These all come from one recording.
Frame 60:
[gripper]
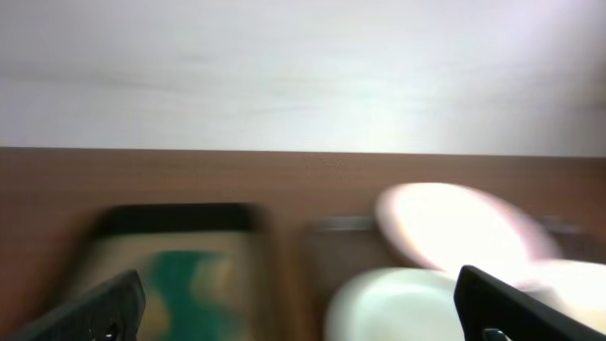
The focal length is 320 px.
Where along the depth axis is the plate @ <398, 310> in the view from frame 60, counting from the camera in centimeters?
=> 31.8 centimeters
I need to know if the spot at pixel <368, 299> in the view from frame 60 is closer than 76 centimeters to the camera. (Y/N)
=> Y
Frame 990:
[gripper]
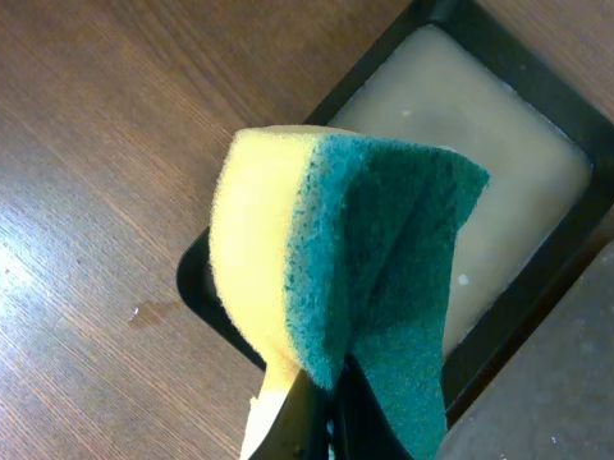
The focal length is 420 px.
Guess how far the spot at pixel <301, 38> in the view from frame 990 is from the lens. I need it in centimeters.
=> 31.2 centimeters
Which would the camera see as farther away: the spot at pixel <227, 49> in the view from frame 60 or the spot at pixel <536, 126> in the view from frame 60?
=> the spot at pixel <536, 126> in the view from frame 60
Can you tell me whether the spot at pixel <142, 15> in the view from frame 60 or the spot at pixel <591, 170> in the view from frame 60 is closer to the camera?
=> the spot at pixel <142, 15> in the view from frame 60
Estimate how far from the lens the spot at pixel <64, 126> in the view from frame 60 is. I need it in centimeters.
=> 53.3 centimeters
